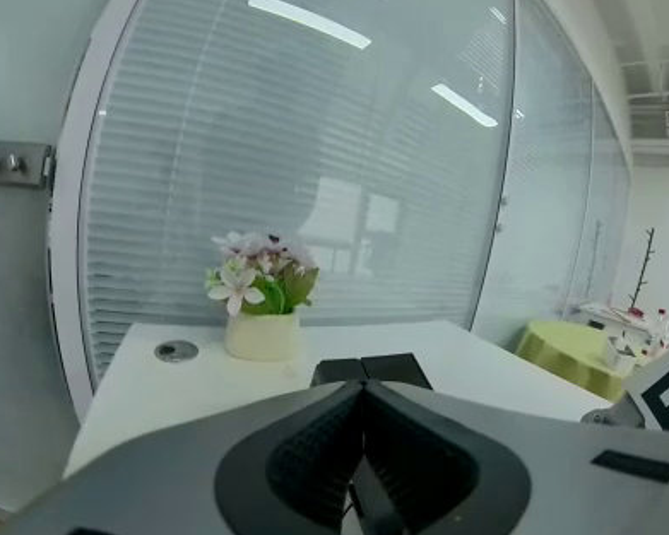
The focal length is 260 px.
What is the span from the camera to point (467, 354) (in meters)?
0.509

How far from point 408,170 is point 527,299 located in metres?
0.877

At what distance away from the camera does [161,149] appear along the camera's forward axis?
392mm

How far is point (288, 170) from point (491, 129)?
671 mm

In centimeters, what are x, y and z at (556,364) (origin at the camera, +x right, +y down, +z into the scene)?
(76.5, 35.5, 68.8)

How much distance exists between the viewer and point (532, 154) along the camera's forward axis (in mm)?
789

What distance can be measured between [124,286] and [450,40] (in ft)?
3.298

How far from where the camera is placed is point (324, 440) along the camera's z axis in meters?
0.077

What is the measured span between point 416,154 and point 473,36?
498 millimetres

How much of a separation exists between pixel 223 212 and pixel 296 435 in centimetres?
46.6

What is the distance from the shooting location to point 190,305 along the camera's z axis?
47.3cm

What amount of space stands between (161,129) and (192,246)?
8.66 inches

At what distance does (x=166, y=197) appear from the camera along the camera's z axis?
1.367ft

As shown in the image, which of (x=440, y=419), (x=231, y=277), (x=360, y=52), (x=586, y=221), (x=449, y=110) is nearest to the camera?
(x=440, y=419)

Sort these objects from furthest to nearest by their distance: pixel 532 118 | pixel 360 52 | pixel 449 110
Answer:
pixel 532 118 → pixel 449 110 → pixel 360 52

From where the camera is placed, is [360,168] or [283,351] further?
[360,168]

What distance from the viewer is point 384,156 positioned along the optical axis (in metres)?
0.559

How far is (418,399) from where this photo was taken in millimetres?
91

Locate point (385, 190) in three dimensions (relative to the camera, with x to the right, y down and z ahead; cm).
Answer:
(11.9, -18.1, 58.1)

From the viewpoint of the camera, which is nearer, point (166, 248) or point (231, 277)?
point (231, 277)

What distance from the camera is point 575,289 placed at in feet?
4.176

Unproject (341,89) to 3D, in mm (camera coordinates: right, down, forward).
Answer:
(8, -380, 483)

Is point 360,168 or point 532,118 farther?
point 532,118
